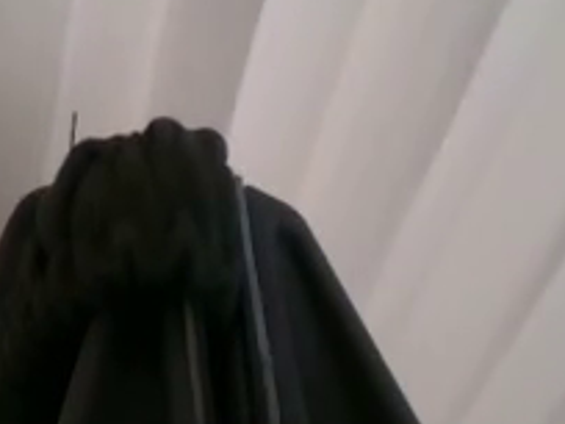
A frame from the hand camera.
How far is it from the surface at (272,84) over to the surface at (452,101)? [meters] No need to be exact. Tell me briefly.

0.16 m or so.

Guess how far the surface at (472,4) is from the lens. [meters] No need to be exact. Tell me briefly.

About 0.76 m from the camera.

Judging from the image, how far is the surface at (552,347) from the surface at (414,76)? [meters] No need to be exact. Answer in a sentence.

That's roughly 0.44 m.

